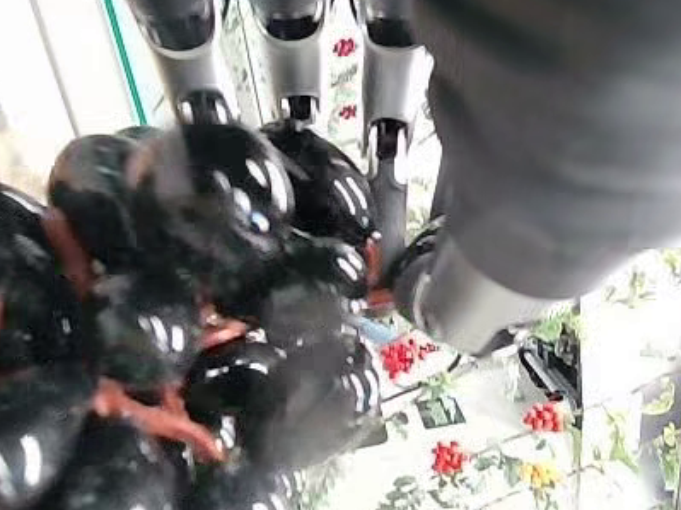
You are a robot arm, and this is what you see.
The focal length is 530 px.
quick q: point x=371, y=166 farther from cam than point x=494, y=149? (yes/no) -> Yes.
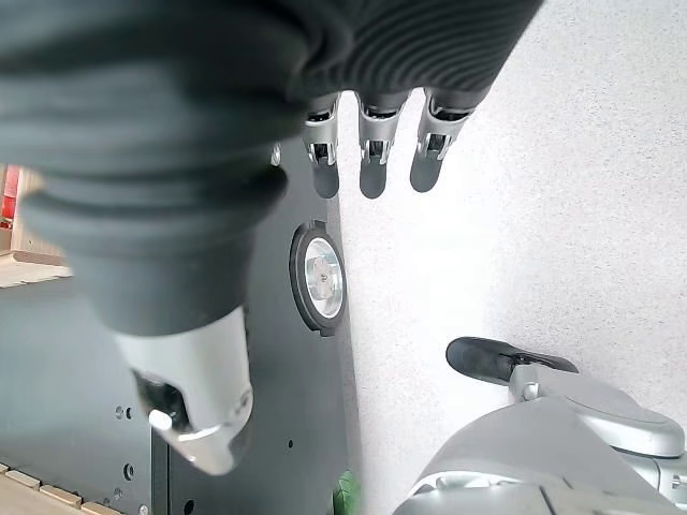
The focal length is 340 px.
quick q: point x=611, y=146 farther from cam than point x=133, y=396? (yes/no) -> Yes.
